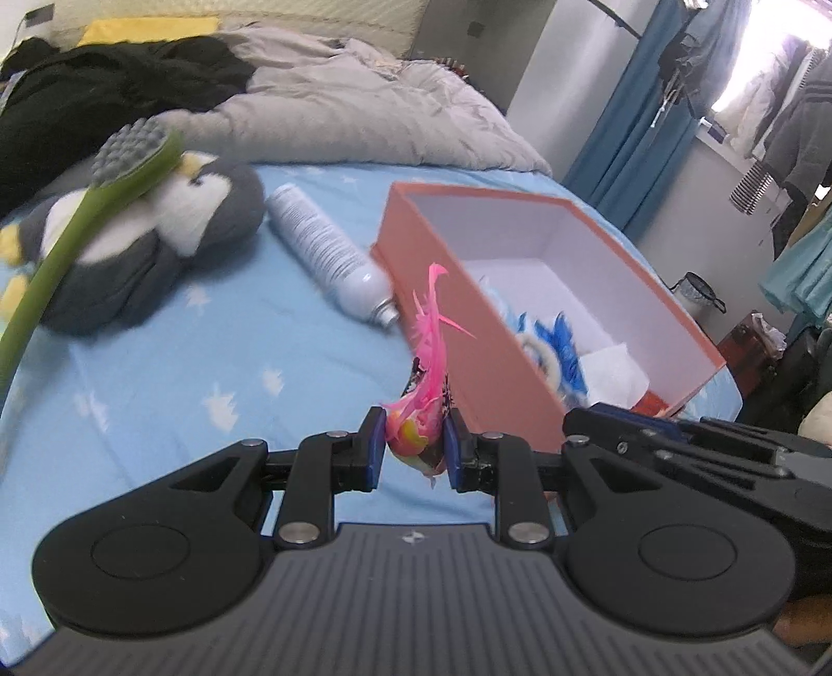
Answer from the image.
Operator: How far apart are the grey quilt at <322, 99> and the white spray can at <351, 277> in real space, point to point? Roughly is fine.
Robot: 418 millimeters
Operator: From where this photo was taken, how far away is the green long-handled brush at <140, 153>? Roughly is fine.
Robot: 269 millimeters
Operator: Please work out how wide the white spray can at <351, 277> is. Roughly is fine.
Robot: 57 millimeters
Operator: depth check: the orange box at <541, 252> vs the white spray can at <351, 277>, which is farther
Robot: the orange box
